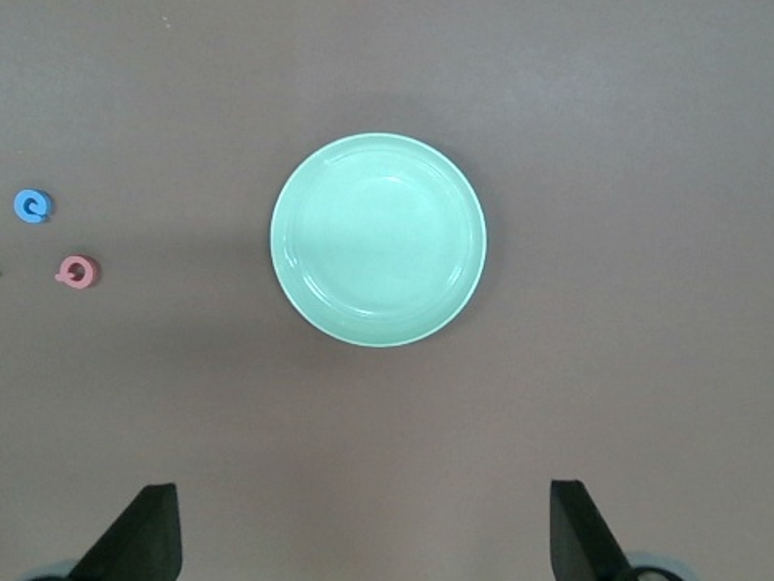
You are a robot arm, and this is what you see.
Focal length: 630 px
fingers-to-green plate at <378, 221> vertical offset, tool frame - Up: 2 inches
remaining gripper advance to the green plate at <378, 221> - 17 inches
